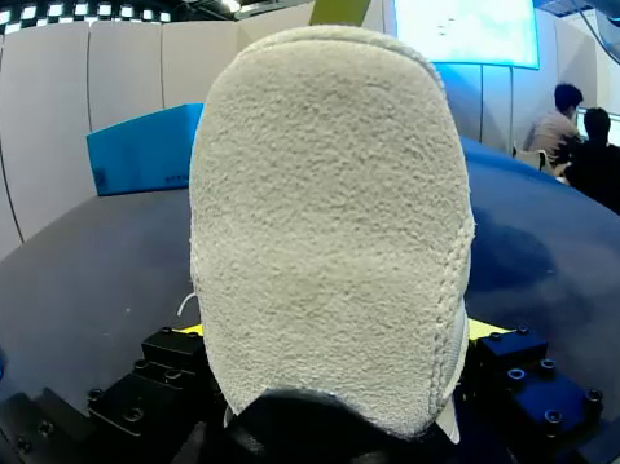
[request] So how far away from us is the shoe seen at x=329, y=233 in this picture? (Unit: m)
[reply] 0.046
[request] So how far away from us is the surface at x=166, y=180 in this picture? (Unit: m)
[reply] 0.438
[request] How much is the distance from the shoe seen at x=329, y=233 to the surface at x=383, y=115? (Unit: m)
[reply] 0.022
